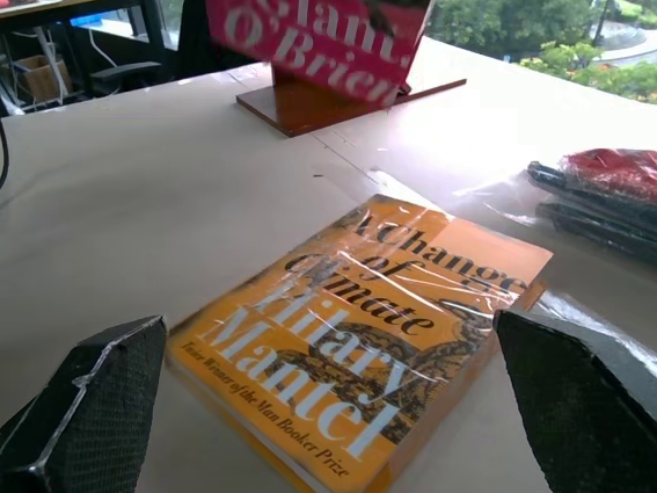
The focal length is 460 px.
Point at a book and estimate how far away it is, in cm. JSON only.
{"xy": [338, 355], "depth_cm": 24.6}
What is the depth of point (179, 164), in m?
0.488
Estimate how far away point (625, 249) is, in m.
0.308
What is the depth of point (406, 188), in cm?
40.0
